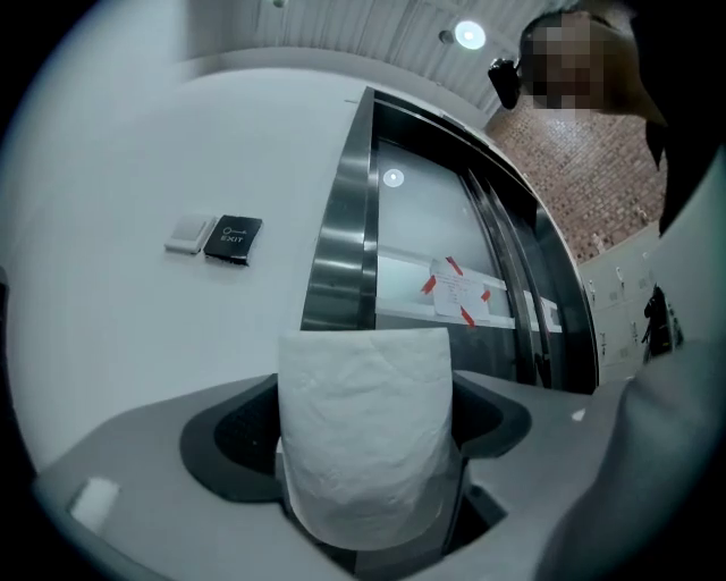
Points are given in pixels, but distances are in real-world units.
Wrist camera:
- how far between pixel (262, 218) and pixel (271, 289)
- 15.1 cm.
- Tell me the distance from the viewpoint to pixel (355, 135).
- 43.5 cm.
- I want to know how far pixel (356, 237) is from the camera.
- 27.9 cm.
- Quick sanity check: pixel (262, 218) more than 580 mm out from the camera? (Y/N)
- N.
